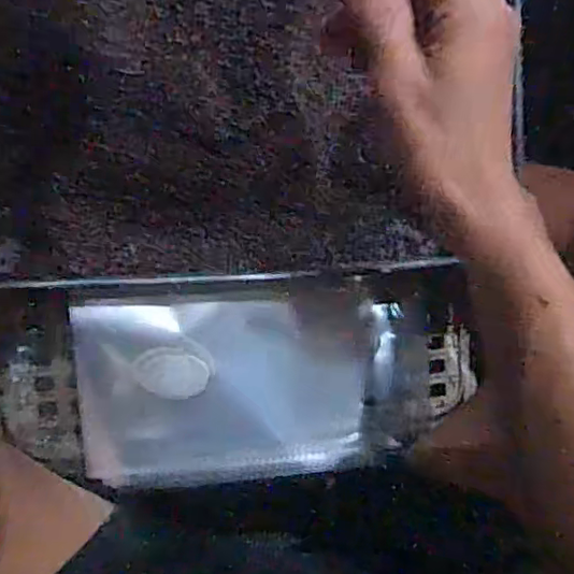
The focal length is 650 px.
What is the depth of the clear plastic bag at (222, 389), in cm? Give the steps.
Edge pixels: (76, 391), (372, 381)
Physical span ≈ 21.9 cm
Span in pixels = √((372 − 76)² + (391 − 381)²) = 296 px
Depth = focal length × physical span / span in pixels = 650 × 21.9 / 296 = 48.1 cm
